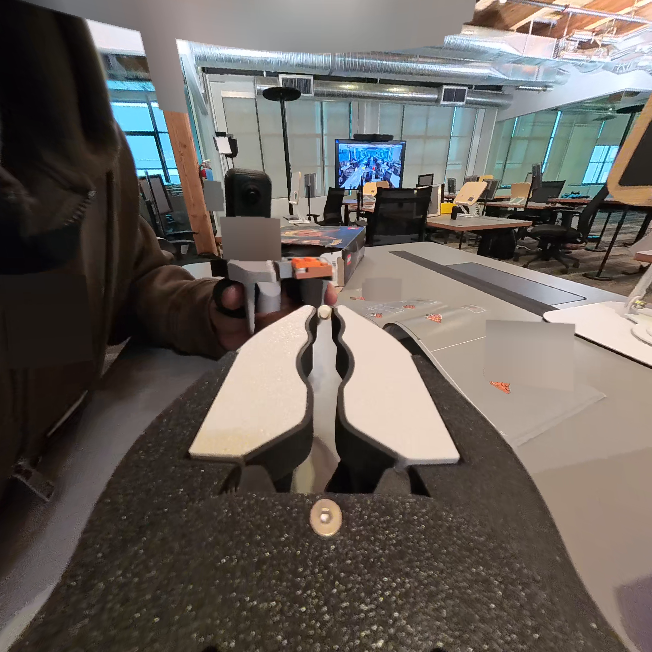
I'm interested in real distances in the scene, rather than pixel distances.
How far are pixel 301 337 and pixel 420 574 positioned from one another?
0.07 m

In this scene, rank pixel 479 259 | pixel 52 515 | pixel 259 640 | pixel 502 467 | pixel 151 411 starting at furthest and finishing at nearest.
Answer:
pixel 479 259, pixel 151 411, pixel 52 515, pixel 502 467, pixel 259 640

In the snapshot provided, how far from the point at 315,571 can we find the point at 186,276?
394 mm

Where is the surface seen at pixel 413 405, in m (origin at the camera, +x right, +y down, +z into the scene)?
(0.025, 0.022, 0.077)

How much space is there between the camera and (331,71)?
4517mm

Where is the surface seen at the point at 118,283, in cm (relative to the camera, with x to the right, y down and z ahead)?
(-23.6, -4.9, 31.1)

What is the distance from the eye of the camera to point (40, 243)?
11.4cm

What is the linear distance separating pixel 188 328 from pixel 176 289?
0.187ft

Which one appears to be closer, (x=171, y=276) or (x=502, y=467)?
(x=502, y=467)

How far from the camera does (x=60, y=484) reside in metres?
0.19

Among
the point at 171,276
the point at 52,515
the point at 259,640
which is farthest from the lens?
the point at 171,276

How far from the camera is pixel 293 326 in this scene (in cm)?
11.0

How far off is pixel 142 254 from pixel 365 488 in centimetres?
37.3

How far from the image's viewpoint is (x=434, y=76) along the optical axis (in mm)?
4830

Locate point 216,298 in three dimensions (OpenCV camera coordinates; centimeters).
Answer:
(-9.0, -2.3, 22.5)

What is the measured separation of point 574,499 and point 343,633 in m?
0.21

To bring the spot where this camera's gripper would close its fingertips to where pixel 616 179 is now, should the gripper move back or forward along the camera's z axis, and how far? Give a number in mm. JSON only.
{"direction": "forward", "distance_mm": 239}

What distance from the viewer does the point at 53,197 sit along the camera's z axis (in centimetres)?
11.2

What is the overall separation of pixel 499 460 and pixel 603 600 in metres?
0.15

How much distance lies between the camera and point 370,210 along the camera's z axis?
3454mm

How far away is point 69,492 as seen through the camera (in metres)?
0.18

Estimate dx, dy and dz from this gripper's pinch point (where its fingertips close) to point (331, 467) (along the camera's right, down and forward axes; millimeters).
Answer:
(4, 109, 49)

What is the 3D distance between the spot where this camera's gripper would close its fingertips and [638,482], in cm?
23.3

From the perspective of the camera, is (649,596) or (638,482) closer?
(649,596)

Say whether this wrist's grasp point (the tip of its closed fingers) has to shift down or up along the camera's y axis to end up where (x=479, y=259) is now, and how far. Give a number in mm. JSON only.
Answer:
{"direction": "up", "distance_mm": 161}

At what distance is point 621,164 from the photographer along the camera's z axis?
0.38 m

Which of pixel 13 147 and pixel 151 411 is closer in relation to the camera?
pixel 13 147
